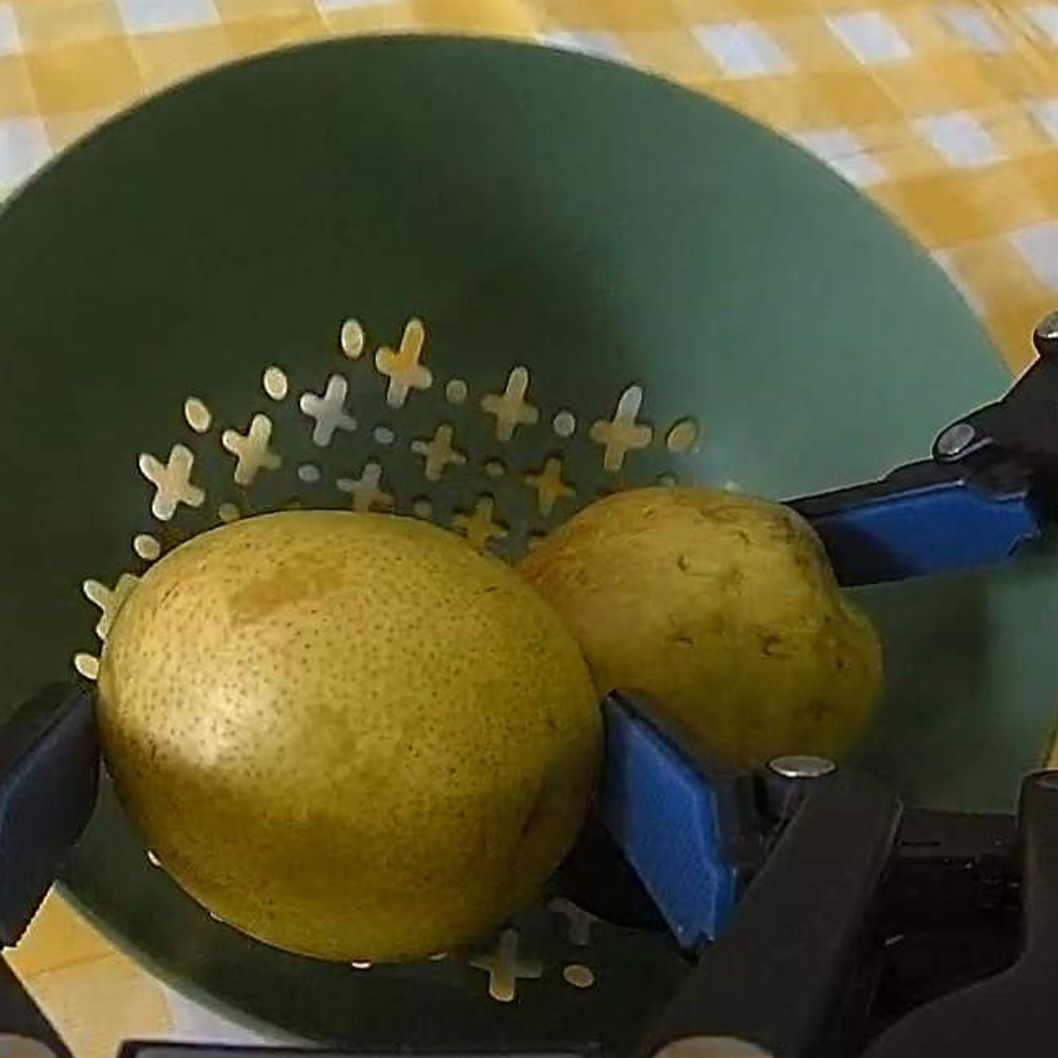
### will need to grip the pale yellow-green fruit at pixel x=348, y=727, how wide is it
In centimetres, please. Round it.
around 6cm

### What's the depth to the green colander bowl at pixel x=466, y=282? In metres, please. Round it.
around 0.27m

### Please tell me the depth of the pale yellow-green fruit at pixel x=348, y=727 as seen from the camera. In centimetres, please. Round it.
around 12cm

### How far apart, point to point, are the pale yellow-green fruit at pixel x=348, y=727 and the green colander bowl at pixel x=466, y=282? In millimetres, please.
around 167mm

